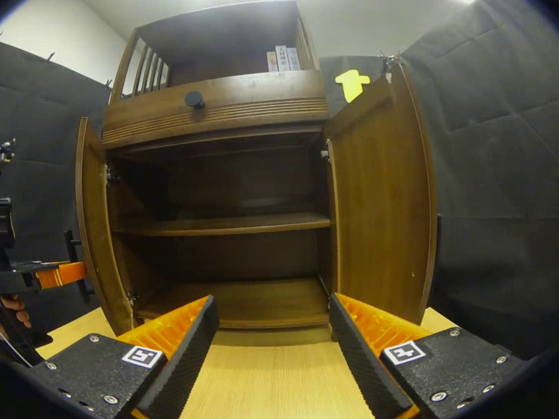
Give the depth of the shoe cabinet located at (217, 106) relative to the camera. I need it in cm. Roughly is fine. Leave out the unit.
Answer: 47
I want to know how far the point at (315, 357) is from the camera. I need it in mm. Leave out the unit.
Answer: 491
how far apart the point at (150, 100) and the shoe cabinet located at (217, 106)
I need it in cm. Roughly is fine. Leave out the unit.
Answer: 19
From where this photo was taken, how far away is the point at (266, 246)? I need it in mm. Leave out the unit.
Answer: 904
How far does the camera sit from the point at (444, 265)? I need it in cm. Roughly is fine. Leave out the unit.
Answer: 75
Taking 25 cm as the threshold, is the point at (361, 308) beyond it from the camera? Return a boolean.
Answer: false
